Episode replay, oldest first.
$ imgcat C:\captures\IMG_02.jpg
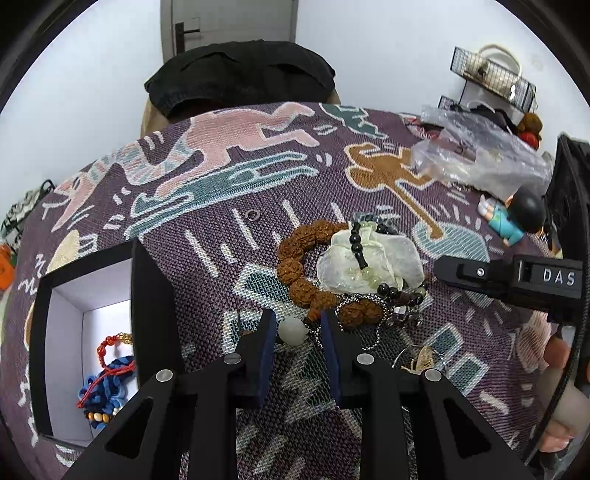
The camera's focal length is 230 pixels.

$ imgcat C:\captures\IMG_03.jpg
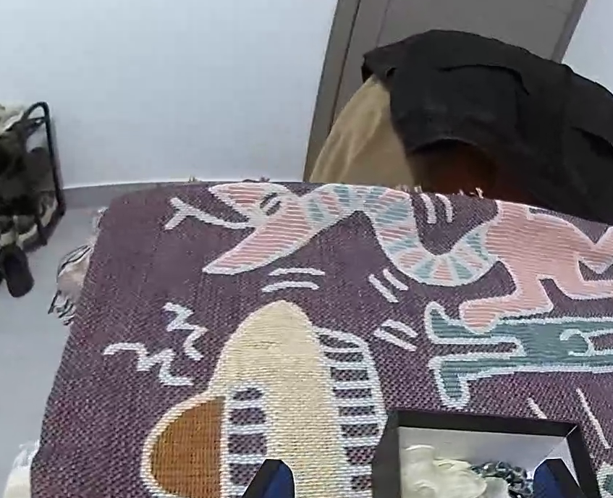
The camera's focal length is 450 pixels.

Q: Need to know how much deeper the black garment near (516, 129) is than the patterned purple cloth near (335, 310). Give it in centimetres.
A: 25.6
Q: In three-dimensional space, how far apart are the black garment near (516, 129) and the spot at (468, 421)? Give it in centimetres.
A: 51.5
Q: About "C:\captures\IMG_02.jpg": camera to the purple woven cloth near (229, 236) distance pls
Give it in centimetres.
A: 18.7
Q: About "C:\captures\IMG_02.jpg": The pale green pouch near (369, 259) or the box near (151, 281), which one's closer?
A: box
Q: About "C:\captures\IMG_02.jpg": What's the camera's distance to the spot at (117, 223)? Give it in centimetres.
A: 19.1
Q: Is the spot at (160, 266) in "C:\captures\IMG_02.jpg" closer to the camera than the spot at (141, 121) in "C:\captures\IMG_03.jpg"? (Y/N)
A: Y
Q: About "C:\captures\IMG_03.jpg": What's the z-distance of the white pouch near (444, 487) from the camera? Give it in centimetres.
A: 18.1
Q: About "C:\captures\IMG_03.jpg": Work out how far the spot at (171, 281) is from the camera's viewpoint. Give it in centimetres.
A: 32.7
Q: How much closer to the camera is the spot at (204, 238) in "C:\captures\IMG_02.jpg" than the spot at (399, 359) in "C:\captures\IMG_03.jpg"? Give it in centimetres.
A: 10.3
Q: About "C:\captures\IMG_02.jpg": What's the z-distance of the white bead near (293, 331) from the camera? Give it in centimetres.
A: 12.5
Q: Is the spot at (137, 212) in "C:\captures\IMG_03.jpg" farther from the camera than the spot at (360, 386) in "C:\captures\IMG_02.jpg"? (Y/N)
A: Y
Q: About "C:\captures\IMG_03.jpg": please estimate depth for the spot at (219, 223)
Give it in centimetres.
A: 37.8
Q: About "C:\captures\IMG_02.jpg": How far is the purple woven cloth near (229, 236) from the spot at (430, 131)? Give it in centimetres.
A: 41.6
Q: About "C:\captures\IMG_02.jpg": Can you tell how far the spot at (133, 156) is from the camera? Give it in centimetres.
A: 24.9
